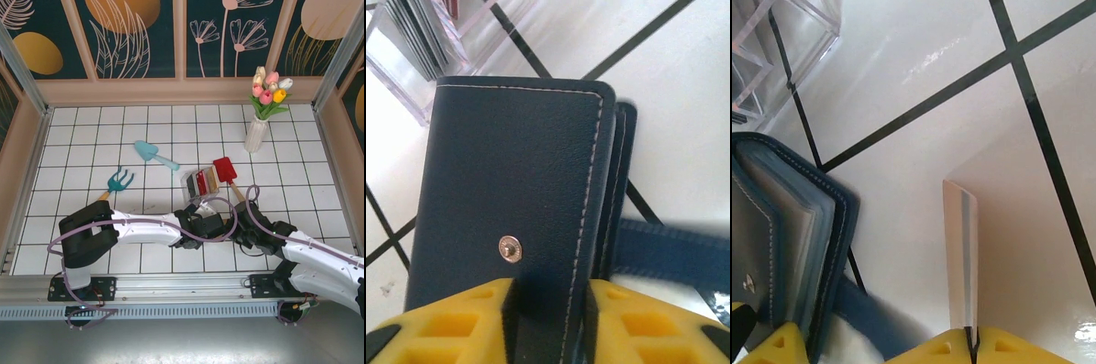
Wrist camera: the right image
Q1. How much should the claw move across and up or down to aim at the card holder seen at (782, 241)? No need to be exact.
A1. left 7 cm and up 0 cm

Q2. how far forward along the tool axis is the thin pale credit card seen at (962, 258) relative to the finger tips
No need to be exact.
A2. 4 cm

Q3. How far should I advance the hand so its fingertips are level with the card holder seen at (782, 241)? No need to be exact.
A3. 5 cm

